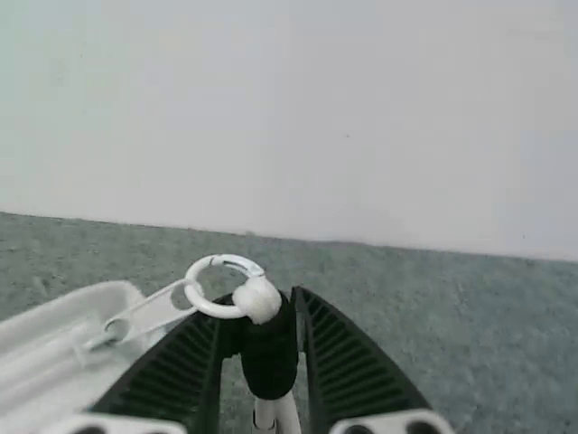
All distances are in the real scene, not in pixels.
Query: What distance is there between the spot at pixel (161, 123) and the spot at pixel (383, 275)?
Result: 26.3 cm.
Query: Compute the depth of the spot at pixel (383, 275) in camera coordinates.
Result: 37.7 cm.
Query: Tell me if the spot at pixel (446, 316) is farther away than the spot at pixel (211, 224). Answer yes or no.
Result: No.
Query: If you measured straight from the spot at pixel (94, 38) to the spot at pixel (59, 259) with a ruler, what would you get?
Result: 20.7 cm.
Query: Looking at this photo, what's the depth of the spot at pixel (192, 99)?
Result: 39.7 cm.
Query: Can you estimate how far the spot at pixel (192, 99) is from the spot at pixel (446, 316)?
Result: 30.6 cm.
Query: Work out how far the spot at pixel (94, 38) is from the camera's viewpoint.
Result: 36.7 cm.
